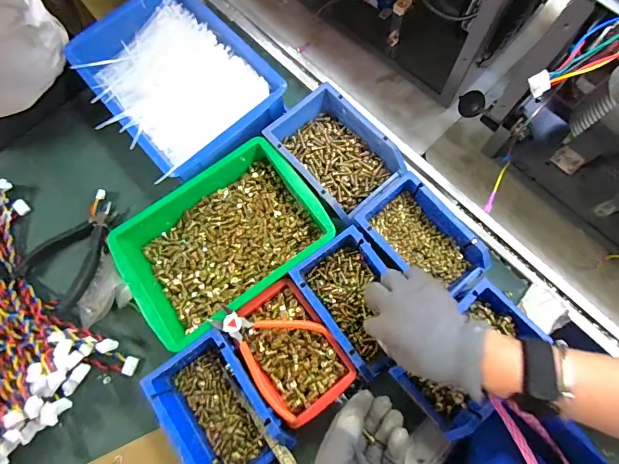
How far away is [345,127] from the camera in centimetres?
53.8

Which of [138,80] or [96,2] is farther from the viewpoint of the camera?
[96,2]

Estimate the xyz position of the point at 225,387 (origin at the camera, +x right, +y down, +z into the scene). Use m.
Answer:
(-0.102, 0.190, 0.481)

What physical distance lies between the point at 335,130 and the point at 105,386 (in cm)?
46.0

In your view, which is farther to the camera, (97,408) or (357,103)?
(357,103)

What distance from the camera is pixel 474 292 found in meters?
0.432

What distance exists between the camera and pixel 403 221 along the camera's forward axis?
0.503 metres

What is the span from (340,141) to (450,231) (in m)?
0.199

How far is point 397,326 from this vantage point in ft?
1.209

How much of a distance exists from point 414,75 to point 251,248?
0.388 metres

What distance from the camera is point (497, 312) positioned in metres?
0.447

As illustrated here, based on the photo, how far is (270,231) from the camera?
20.69 inches

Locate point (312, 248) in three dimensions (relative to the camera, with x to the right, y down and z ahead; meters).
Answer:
(0.005, 0.020, 0.471)

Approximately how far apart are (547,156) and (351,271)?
367 mm

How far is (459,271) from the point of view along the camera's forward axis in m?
0.487

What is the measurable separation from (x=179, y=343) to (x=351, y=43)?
540 mm

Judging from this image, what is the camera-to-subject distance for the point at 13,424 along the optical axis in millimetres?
458

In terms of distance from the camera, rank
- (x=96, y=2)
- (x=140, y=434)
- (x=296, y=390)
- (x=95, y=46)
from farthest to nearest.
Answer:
(x=96, y=2) → (x=95, y=46) → (x=140, y=434) → (x=296, y=390)

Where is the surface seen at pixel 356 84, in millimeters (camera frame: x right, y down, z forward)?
(81, -252, 611)

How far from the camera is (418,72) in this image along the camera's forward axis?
58.7 cm

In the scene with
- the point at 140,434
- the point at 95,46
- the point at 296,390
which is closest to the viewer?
the point at 296,390

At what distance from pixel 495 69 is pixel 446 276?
0.393 m

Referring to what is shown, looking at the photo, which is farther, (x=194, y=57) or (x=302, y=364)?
(x=194, y=57)
